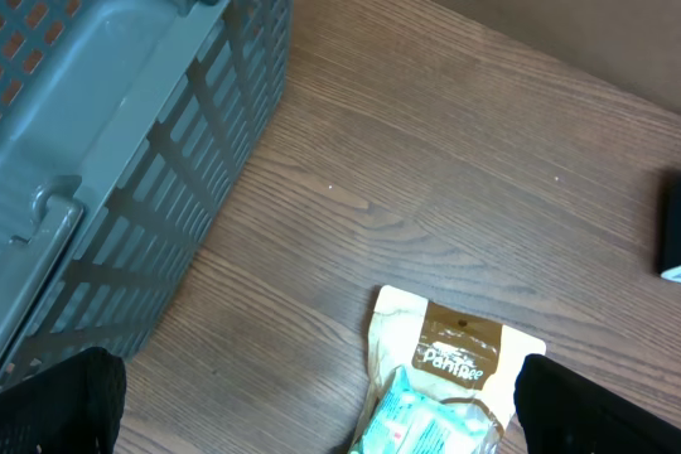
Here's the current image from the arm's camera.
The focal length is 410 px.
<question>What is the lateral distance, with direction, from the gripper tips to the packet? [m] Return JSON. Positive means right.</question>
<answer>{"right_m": 0.113}</answer>
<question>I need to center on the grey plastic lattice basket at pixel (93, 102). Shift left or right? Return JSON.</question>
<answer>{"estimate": "left"}</answer>
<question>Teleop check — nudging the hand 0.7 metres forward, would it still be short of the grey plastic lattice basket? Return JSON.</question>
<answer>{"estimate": false}</answer>
